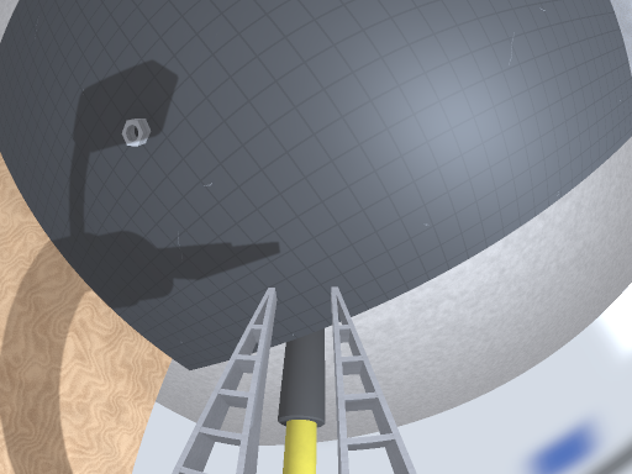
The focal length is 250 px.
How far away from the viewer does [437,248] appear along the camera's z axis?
0.19 m

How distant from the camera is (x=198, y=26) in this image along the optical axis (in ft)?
0.35

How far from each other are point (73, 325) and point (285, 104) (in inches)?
17.99

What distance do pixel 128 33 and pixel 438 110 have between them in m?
0.23

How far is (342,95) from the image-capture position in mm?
136

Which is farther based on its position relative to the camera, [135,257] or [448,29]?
[135,257]

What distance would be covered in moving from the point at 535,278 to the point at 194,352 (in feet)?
7.30

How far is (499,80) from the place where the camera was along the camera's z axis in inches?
4.69

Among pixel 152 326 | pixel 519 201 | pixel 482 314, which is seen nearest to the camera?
pixel 519 201

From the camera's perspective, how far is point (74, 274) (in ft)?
0.95

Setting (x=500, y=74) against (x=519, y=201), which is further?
(x=519, y=201)

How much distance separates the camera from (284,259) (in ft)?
0.65

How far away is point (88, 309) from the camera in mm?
291

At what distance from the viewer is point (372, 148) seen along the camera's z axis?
0.502 feet

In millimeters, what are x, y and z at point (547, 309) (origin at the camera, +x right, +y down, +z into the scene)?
(2312, 721, 1644)

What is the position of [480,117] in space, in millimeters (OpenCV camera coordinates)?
(117, -85, 136)

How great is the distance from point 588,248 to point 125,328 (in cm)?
297.3

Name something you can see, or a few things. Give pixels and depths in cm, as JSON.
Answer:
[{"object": "nut", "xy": [131, 132], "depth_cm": 13.9}]
